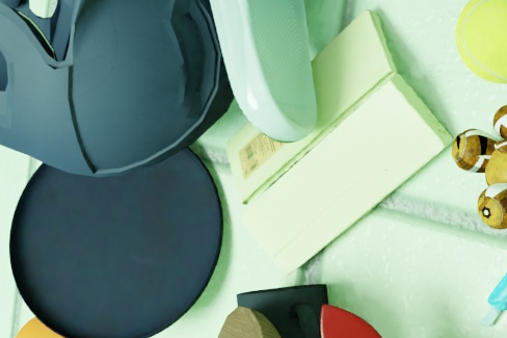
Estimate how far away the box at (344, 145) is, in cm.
74.5
